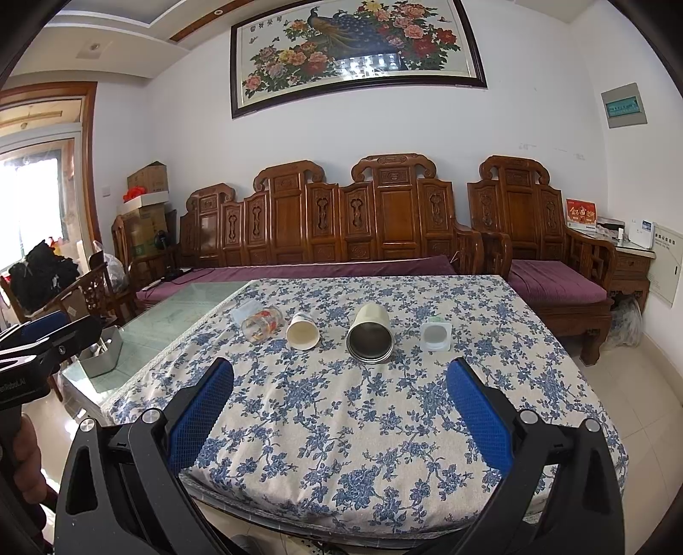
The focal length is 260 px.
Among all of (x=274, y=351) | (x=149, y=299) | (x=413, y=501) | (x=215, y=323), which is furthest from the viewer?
(x=149, y=299)

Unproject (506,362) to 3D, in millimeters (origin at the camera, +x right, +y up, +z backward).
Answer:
(329, -148, -431)

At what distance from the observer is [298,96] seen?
1443 millimetres

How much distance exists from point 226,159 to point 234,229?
0.588 m

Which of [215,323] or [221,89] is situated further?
[221,89]

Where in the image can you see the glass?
(261, 325)

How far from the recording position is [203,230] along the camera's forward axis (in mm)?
1900

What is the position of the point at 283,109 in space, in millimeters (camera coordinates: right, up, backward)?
(-396, 1256, -1513)

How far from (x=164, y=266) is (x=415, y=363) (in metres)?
2.061

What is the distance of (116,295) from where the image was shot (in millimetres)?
1436

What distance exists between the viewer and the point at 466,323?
59.2cm

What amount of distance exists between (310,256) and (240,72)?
1616mm

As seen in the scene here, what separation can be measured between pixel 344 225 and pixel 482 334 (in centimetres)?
122.2

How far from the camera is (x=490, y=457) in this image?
6.5 centimetres

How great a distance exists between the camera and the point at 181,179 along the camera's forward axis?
1.881 metres

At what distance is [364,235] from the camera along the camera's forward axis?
158.0 cm

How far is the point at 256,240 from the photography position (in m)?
1.782

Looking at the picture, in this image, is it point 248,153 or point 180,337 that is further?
point 248,153
